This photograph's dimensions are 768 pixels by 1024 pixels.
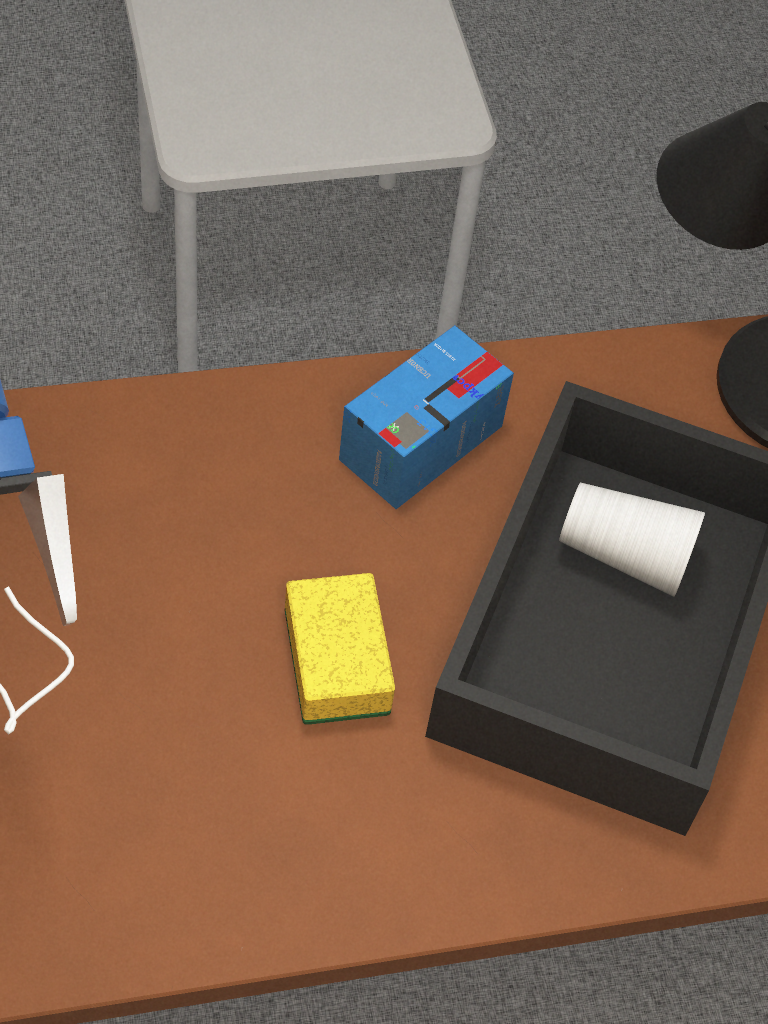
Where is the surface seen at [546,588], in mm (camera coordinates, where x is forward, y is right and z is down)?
(1410, 126, 59)

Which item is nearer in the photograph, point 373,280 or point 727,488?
point 727,488

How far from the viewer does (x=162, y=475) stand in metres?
1.445

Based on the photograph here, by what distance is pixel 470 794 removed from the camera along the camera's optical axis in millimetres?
1309

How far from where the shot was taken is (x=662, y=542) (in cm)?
136.9

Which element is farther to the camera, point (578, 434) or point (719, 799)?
point (578, 434)

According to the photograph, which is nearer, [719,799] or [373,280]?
[719,799]

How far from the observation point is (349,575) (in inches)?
53.53

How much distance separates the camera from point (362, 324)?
2754mm

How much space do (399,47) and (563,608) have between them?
1248 millimetres

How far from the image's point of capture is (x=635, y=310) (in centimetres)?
281.4

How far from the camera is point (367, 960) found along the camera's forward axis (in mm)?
1233

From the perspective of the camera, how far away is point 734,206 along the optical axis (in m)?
1.436

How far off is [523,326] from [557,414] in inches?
54.30

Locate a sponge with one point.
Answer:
(338, 648)

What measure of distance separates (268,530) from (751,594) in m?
0.374

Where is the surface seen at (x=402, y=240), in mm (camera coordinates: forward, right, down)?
(2858, 29, -427)

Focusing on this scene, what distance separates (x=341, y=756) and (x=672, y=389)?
450 millimetres
